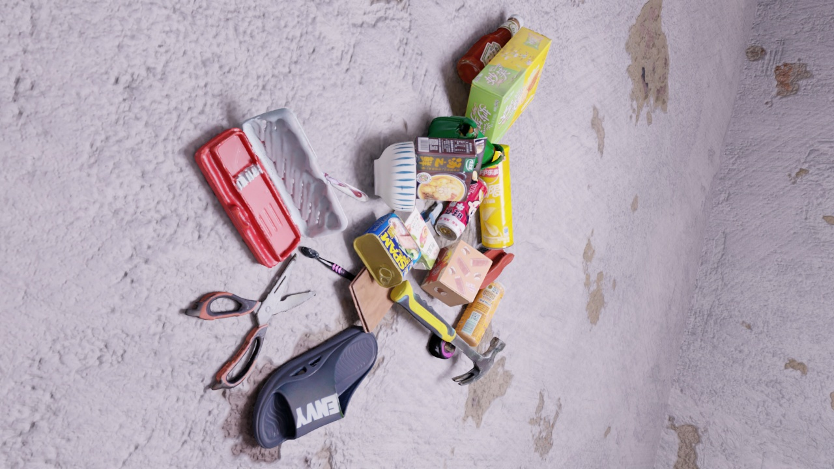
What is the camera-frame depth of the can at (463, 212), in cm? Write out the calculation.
Opposite edges: (483, 180), (441, 237)
True size across the line of sight ≈ 13.9 cm
Size in pixels = √((483 − 441)² + (237 − 180)²) = 71 px
Focal length ≈ 600 px
Depth = focal length × true size ÷ size in pixels = 600 × 13.9 ÷ 71 = 117.5 cm
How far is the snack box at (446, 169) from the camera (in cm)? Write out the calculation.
Opposite edges: (415, 167), (481, 167)
True size across the line of sight ≈ 11.5 cm
Size in pixels = 481 − 415 = 66 px
Depth = focal length × true size ÷ size in pixels = 600 × 11.5 ÷ 66 = 104.5 cm
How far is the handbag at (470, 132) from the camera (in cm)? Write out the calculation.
Opposite edges: (433, 118), (502, 159)
True size across the line of sight ≈ 14.8 cm
Size in pixels = √((502 − 433)² + (159 − 118)²) = 80 px
Depth = focal length × true size ÷ size in pixels = 600 × 14.8 ÷ 80 = 111.0 cm
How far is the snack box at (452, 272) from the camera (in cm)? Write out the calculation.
Opposite edges: (473, 247), (441, 301)
True size across the line of sight ≈ 12.0 cm
Size in pixels = √((473 − 441)² + (301 − 247)²) = 63 px
Depth = focal length × true size ÷ size in pixels = 600 × 12.0 ÷ 63 = 114.3 cm
